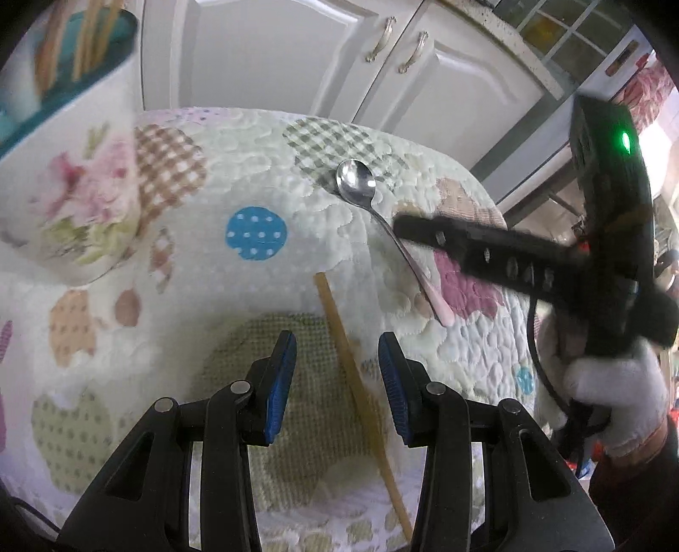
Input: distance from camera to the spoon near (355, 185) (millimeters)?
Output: 199mm.
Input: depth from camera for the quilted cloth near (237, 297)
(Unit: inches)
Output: 5.7in.
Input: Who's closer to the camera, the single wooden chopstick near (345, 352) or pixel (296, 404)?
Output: Pixel (296, 404).
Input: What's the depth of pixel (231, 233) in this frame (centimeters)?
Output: 16.0cm.
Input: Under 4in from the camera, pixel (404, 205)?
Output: No.
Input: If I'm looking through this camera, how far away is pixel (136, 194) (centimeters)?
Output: 12.1cm.
